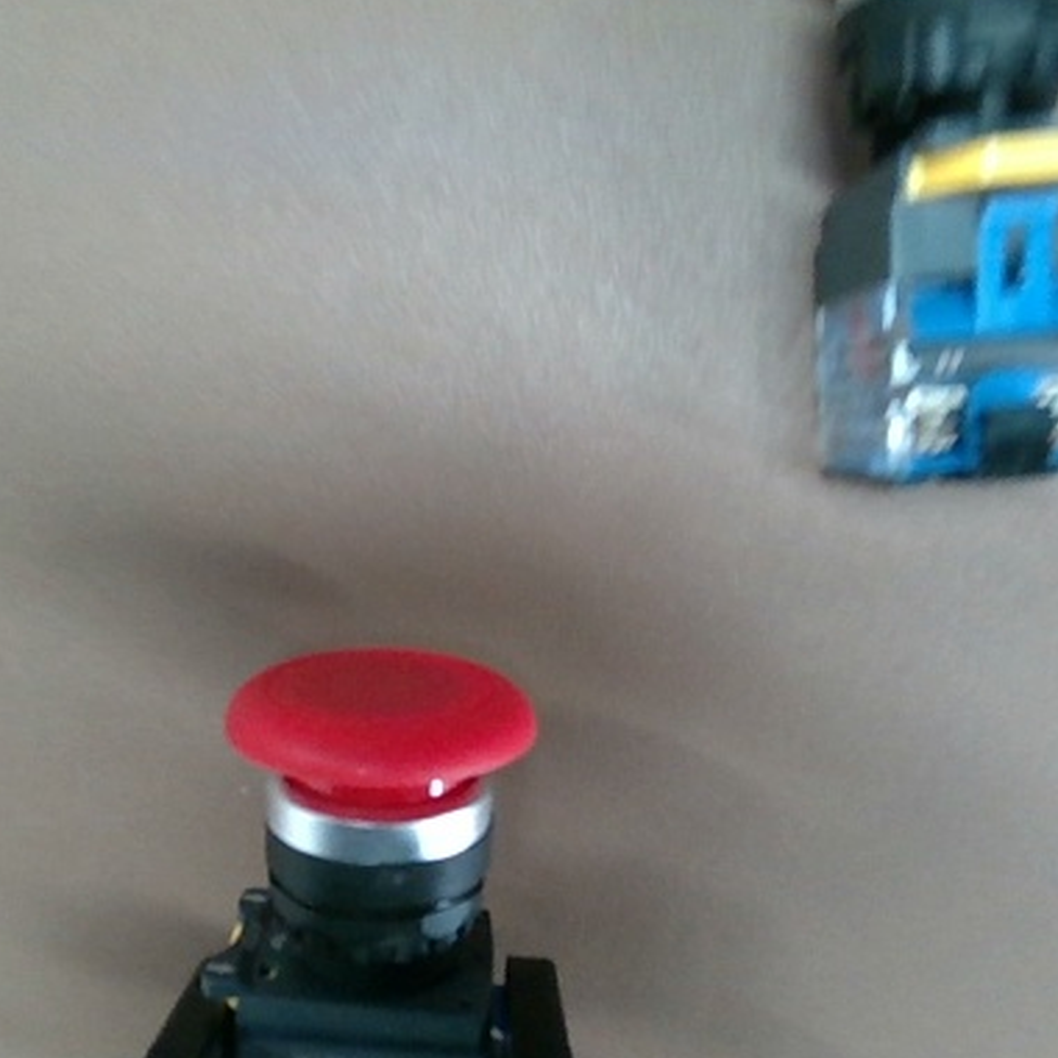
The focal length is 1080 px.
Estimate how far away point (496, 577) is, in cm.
17.2
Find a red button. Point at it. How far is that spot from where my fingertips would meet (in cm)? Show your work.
Where the fingertips would meet: at (381, 1026), depth ≈ 16.4 cm
Red button: at (380, 733), depth ≈ 12.8 cm
Ahead = object depth - fingertip depth = 12.8 - 16.4 = -3.6 cm
Right of the fingertips ≈ 0.2 cm
Down from the fingertips ≈ -4.8 cm
Straight-line distance = √(ahead² + right² + down²) = √((-3.6)² + 0.2² + (-4.8)²) = 6.0 cm
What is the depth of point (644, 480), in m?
0.167
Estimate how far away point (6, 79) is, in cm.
16.2
